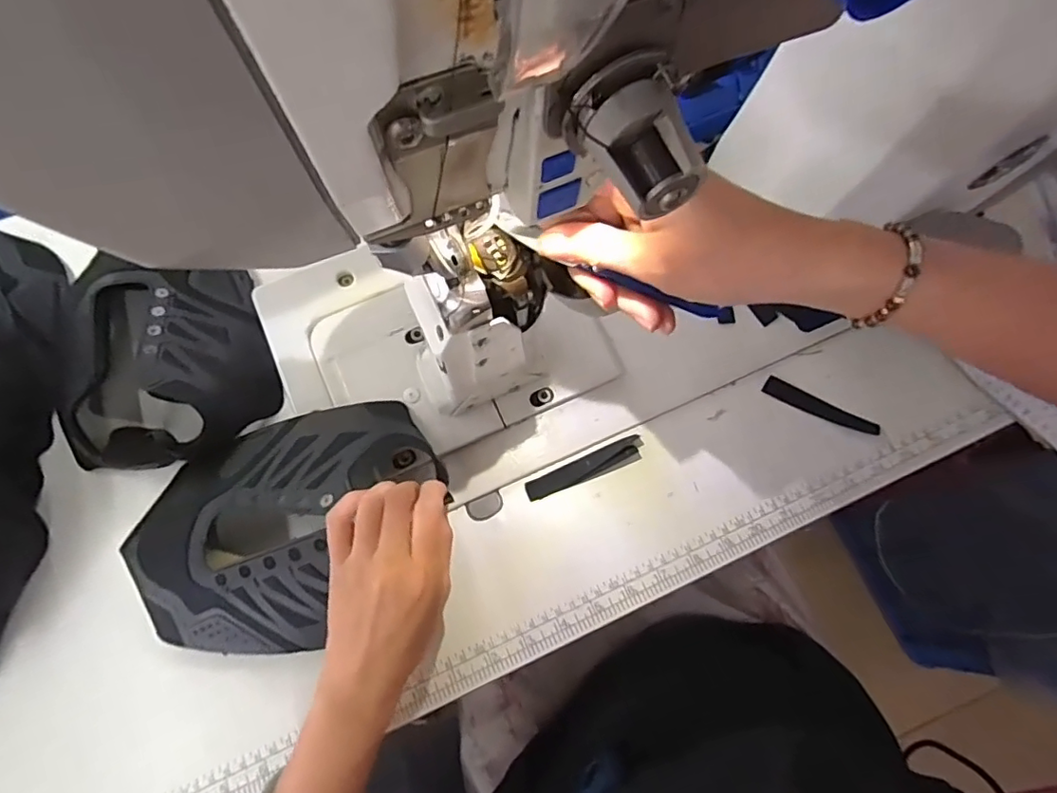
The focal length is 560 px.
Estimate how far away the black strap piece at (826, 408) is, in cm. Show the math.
Edges: (764, 382), (877, 435)
Real size ≈ 9.5 cm
Apparent size = √((877 − 764)² + (435 − 382)²) = 125 px
Distance = focal length × real size / apparent size = 560 × 9.5 / 125 = 42.6 cm
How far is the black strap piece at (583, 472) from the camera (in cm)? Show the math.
Edges: (527, 496), (643, 444)
Real size ≈ 9.6 cm
Apparent size = √((643 − 527)² + (496 − 444)²) = 127 px
Distance = focal length × real size / apparent size = 560 × 9.6 / 127 = 42.3 cm
